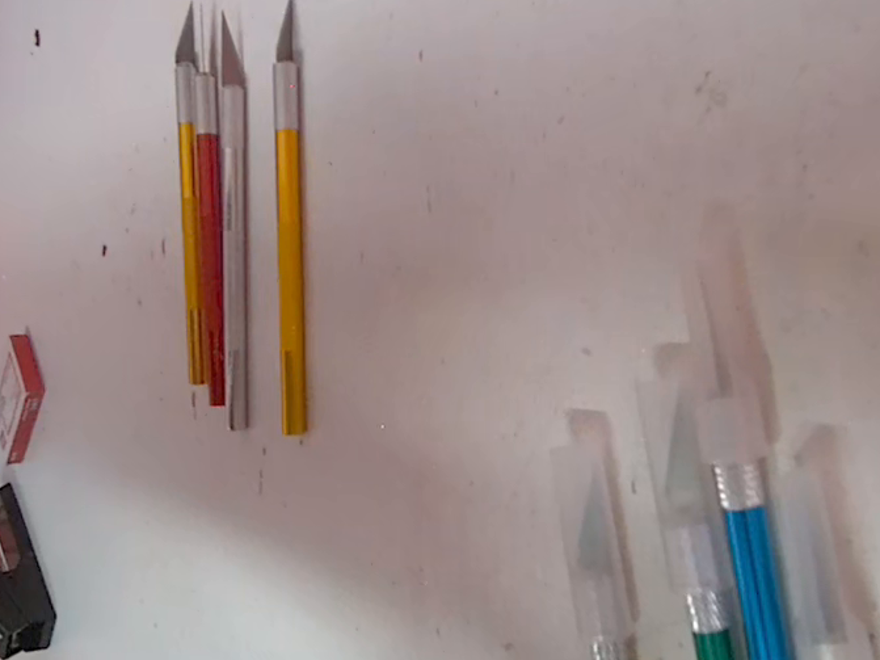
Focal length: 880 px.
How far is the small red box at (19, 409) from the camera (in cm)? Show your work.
Actual span ≈ 7.3 cm
Edges: (19, 333), (19, 461)
Span in pixels = 461 − 333 = 128 px
Distance from the camera = focal length × actual span / span in pixels = 880 × 7.3 / 128 = 50.2 cm
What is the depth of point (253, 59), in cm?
30.9
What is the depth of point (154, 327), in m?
0.385
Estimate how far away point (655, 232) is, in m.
0.188
